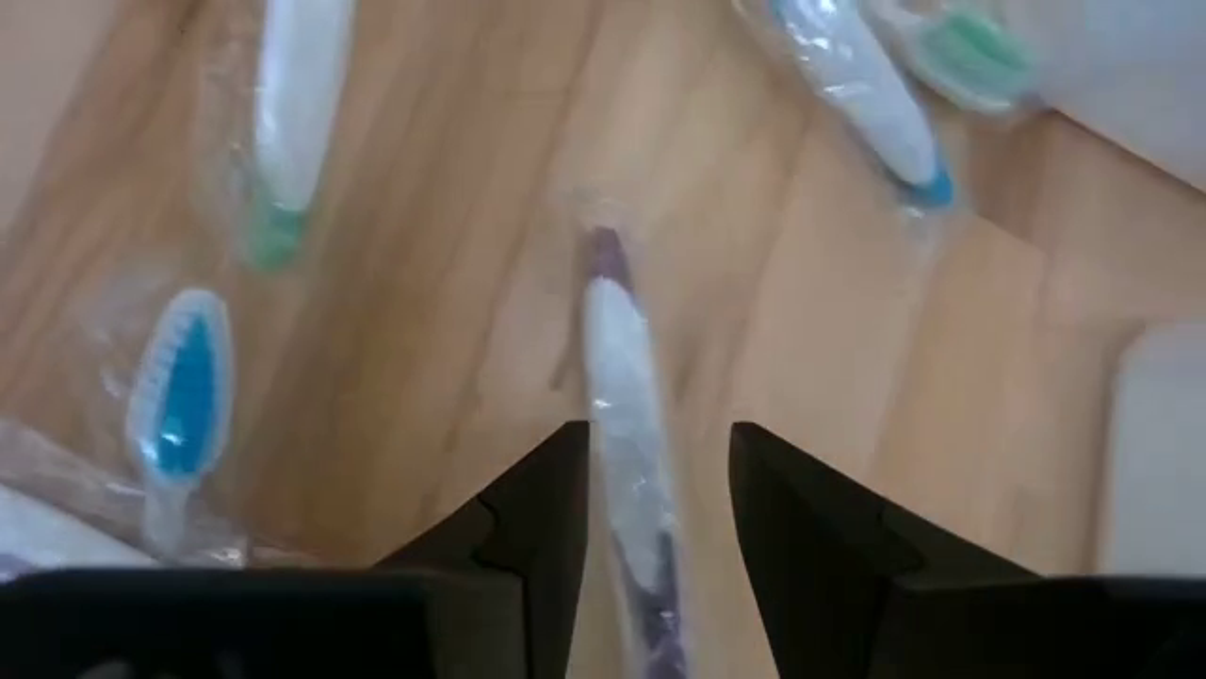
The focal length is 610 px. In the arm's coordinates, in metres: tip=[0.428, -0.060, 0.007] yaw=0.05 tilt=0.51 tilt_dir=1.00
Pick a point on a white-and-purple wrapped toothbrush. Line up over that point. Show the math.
White-and-purple wrapped toothbrush: at (620, 380)
Going straight down, the gripper lands at: (634, 438)
Error right in the picture ~ -0.002 m
Error up in the picture ~ 0.011 m
Picture right, in the arm's axes = (cos(yaw), sin(yaw)) = (cos(0.05), sin(0.05)) = (0.999, 0.050)
Picture up, in the arm's axes = (-sin(yaw), cos(yaw)) = (-0.050, 0.999)
Move = error right * picture right + error up * picture up = -0.002 * (0.999, 0.050) + 0.011 * (-0.050, 0.999) = (-0.003, 0.011) m
Goal = tip + move = (0.428, -0.060) + (-0.003, 0.011) = (0.425, -0.049) m
Length of the move = sqrt((-0.003)**2 + 0.011**2) = 0.011 m
Lined up before the move (within 0.02 m)? 0.011 < 0.02, so yes
